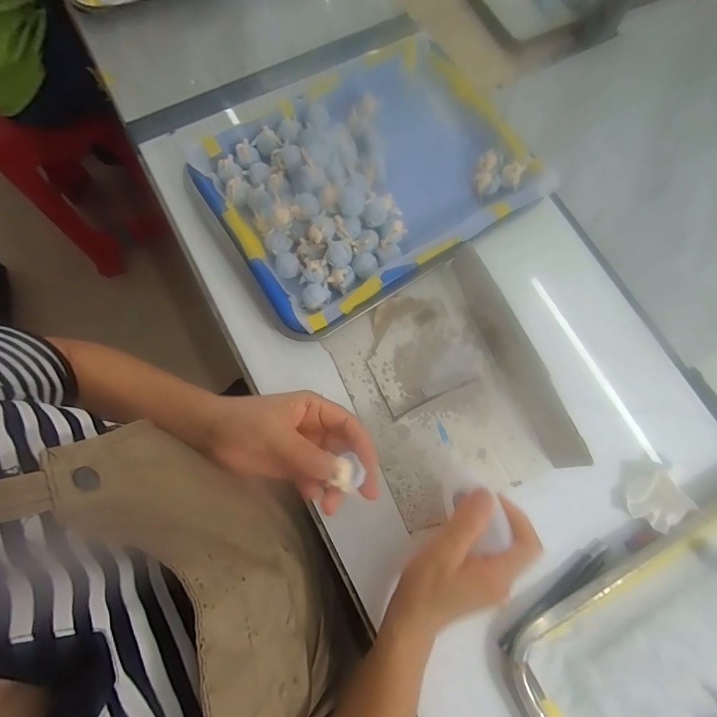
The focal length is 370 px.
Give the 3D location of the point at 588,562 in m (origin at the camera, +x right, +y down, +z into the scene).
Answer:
(0.212, 0.188, 0.339)

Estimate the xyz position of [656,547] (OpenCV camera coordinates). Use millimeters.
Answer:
(272, 172, 335)

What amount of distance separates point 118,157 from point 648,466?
4.671ft

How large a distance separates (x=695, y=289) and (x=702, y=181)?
136 mm

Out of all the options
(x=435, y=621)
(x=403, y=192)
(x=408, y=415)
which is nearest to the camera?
(x=435, y=621)

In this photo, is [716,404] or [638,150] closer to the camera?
[716,404]

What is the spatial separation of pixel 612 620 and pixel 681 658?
72 millimetres

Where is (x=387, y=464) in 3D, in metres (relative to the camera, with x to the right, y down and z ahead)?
(0.029, 0.104, 0.362)

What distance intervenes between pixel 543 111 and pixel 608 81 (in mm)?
91

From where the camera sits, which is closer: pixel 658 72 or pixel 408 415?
pixel 408 415

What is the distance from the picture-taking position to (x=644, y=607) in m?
0.335

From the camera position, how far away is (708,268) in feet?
1.409

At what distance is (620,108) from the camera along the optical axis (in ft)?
1.444

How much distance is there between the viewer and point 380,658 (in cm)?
27.9

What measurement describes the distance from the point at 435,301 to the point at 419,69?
0.304 metres

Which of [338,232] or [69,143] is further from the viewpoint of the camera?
[69,143]

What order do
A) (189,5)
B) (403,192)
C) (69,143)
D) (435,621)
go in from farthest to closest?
(69,143) → (189,5) → (403,192) → (435,621)

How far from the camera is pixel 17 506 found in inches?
6.92

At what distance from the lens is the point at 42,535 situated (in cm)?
18.3

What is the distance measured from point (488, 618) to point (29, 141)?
151.6 centimetres

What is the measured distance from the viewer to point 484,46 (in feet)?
1.754

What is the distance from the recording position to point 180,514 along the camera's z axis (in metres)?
0.242

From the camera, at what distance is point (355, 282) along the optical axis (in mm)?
378
